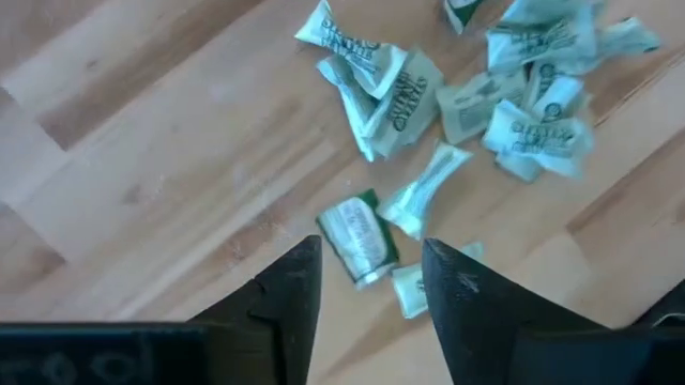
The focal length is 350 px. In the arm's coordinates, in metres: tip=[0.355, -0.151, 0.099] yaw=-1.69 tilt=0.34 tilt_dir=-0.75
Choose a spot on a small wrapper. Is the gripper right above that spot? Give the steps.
Small wrapper: pixel (355, 230)
Where the gripper would land: (329, 216)
Error right in the image ~ 0.015 m
Error up in the image ~ -0.008 m
Image right, in the arm's axes = (cos(yaw), sin(yaw)) = (cos(-1.69), sin(-1.69)) = (-0.119, -0.993)
Image up, in the arm's axes = (-sin(yaw), cos(yaw)) = (0.993, -0.119)
Move = error right * image right + error up * image up = 0.015 * (-0.119, -0.993) + (-0.008) * (0.993, -0.119) = (-0.010, -0.014) m
Target = tip + move = (0.355, -0.151) + (-0.010, -0.014) = (0.345, -0.165) m
Distance to move = sqrt((-0.010)**2 + (-0.014)**2) = 0.017 m
Lined up (within 0.02 m)? 0.017 < 0.02, so yes
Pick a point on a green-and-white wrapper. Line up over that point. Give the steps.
Green-and-white wrapper: pixel (402, 210)
Where the gripper would land: (329, 216)
Error right in the image ~ 0.042 m
Error up in the image ~ 0.003 m
Image right, in the arm's axes = (cos(yaw), sin(yaw)) = (cos(-1.69), sin(-1.69)) = (-0.119, -0.993)
Image up, in the arm's axes = (-sin(yaw), cos(yaw)) = (0.993, -0.119)
Move = error right * image right + error up * image up = 0.042 * (-0.119, -0.993) + 0.003 * (0.993, -0.119) = (-0.002, -0.042) m
Target = tip + move = (0.355, -0.151) + (-0.002, -0.042) = (0.353, -0.193) m
Distance to move = sqrt((-0.002)**2 + (-0.042)**2) = 0.042 m
Lined up to begin with (within 0.02 m)? 0.042 >= 0.02, so no
